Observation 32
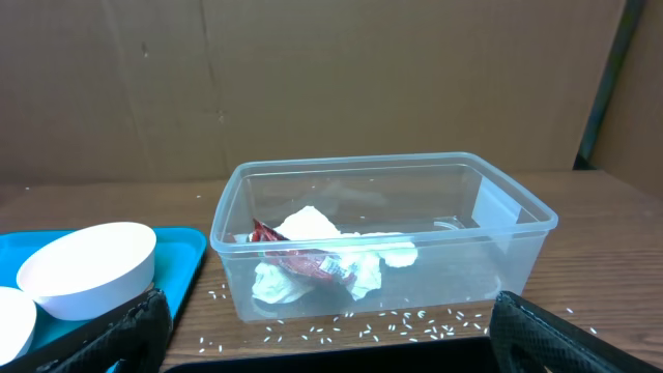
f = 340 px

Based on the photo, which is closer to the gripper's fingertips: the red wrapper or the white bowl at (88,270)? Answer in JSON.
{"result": "red wrapper"}
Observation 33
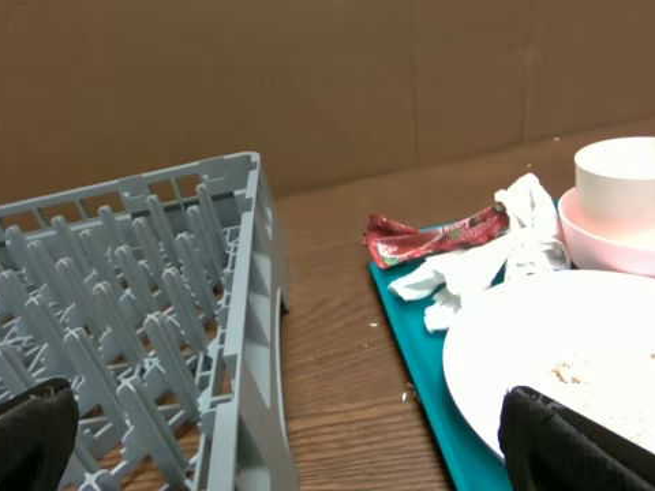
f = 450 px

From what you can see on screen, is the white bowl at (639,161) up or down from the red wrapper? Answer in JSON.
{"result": "up"}
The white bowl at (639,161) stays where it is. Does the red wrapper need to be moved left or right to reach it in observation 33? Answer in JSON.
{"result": "right"}
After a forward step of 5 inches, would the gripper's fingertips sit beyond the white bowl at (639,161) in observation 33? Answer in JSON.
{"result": false}
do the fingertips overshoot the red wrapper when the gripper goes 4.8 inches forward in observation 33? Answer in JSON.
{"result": false}
